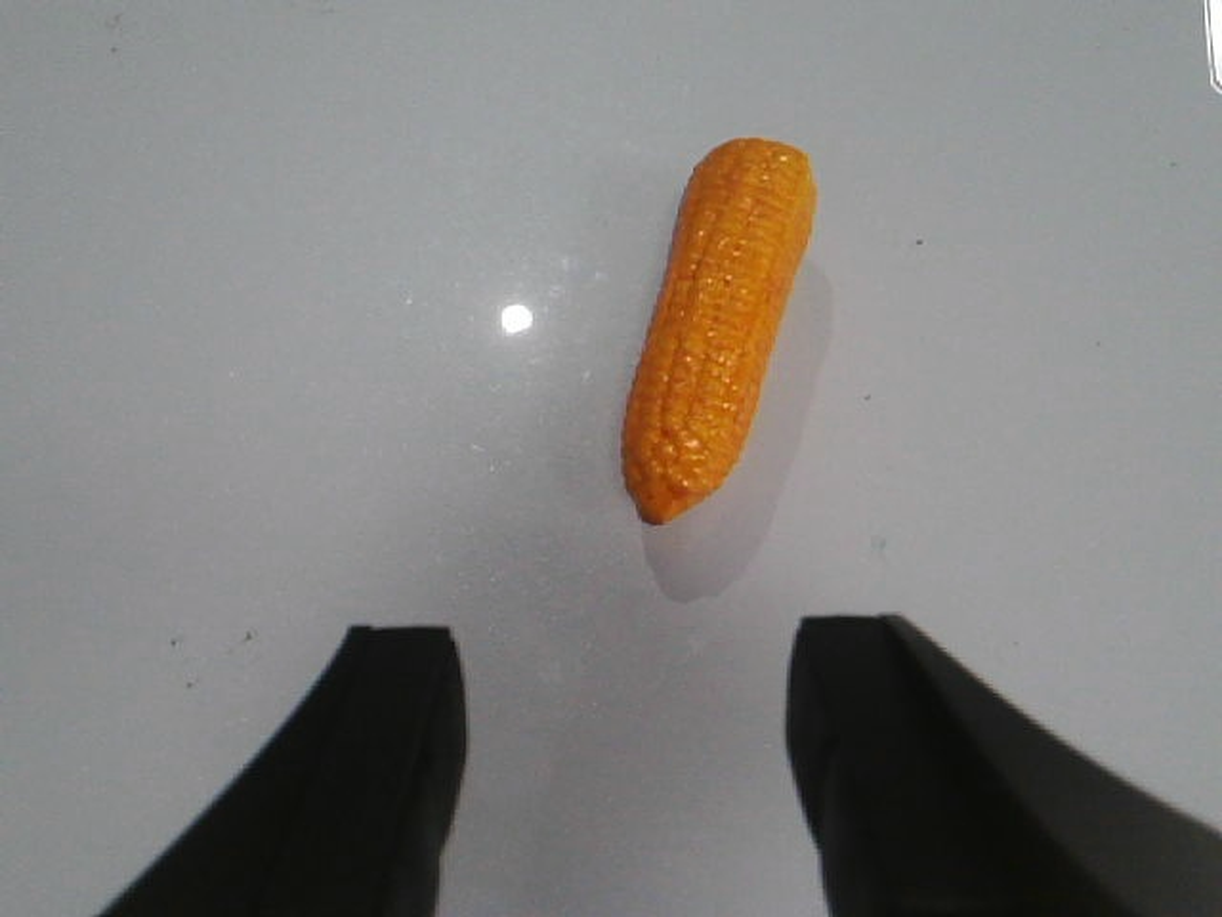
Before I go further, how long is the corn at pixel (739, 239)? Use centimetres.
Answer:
~13.0 cm
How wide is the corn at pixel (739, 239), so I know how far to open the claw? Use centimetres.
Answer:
~3.8 cm
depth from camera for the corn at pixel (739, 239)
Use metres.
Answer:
~0.295 m
